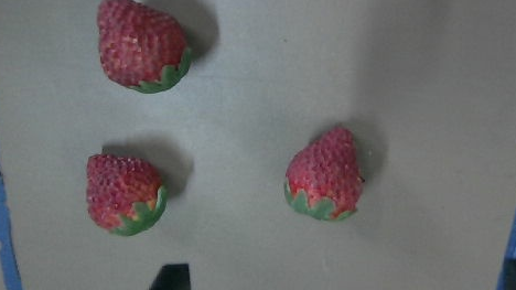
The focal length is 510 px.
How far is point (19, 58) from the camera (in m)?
0.218
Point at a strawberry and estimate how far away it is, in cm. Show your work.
Pixel: (144, 53)
Opposite edges: (99, 33), (189, 65)
Size in pixels = sqrt((189 - 99)^2 + (65 - 33)^2) = 96 px
True size: about 3.3 cm
Distance = focal length * true size / size in pixels = 510 * 3.3 / 96 = 17.5 cm
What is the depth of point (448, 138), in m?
0.205
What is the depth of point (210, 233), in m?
0.238
